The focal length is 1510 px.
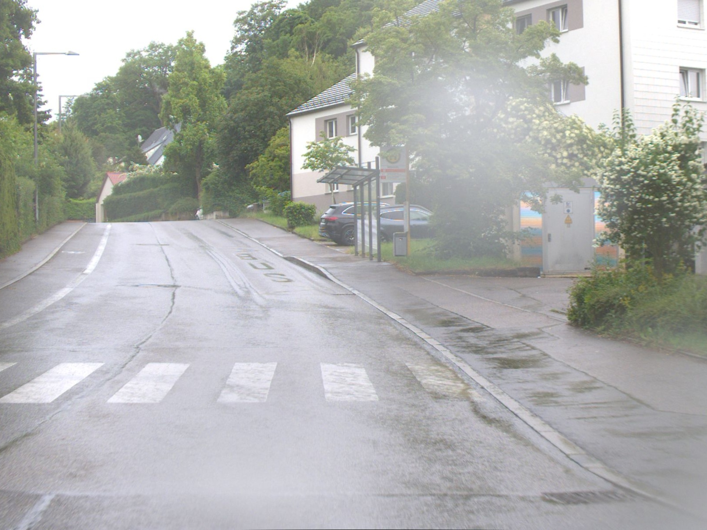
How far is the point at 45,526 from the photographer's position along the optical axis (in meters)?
7.94

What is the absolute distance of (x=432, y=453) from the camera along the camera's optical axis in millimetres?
10636

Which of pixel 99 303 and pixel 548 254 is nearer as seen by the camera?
pixel 99 303

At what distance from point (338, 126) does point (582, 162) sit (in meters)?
34.2

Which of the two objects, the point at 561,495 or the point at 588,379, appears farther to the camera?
the point at 588,379

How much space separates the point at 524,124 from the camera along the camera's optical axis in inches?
1871

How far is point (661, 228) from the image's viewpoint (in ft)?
63.3

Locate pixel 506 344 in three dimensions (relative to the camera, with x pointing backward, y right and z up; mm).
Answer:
(-19604, 1979, -1024)

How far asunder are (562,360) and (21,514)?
9.76 meters

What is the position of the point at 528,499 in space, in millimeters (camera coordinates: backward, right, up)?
(-8903, 1032, -1370)

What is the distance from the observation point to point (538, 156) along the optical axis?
39816 millimetres

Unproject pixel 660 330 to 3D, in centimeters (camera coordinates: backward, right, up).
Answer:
(-1849, 376, -79)

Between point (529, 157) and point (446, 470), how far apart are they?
30.4 m

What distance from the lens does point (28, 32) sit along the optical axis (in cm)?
4097

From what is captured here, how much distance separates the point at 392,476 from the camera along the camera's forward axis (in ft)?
31.9

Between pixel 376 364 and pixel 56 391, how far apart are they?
432cm

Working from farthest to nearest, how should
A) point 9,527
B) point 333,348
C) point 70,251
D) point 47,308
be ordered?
point 70,251, point 47,308, point 333,348, point 9,527

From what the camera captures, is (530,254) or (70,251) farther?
(70,251)

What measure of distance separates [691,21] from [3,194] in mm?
27552

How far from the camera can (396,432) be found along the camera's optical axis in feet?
38.4

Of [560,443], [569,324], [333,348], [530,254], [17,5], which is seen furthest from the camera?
[530,254]

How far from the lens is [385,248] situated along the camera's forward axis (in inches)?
1779

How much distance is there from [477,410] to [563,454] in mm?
2743
